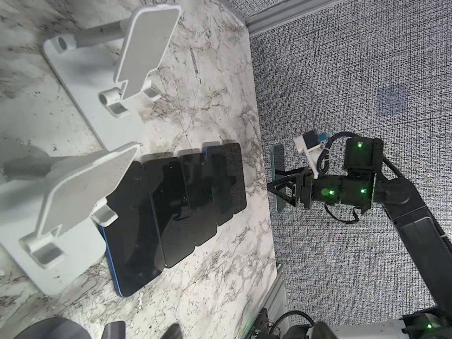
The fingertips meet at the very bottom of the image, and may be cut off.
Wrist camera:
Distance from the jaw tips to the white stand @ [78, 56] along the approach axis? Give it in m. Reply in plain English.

The gripper's remaining advance to be level with the white stand @ [78, 56] is 0.217 m.

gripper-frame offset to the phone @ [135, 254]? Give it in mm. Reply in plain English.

The hand-frame displacement from the fingertips to the phone @ [135, 254] is 134 mm to the left, 97 mm down and 171 mm forward.

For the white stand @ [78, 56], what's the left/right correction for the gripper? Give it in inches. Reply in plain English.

With respect to the gripper tips, the lateral displacement of the white stand @ [78, 56] is 6.6 in to the left.

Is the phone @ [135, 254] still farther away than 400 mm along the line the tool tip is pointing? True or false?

false

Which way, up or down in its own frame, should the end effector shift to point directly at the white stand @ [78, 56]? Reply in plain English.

In the gripper's frame, pointing straight at the white stand @ [78, 56] requires the gripper to move up.

